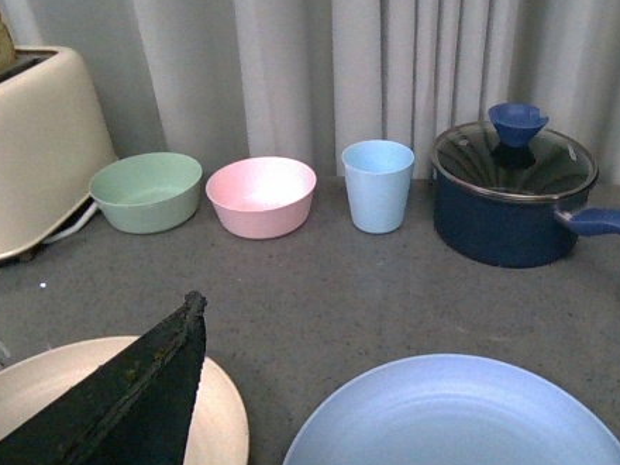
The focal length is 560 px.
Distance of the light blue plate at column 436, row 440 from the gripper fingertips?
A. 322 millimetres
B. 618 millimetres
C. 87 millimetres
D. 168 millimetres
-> A
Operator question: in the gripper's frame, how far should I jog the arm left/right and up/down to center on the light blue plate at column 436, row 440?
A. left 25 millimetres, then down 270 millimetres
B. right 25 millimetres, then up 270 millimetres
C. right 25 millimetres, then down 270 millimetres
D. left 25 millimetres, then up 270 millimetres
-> C
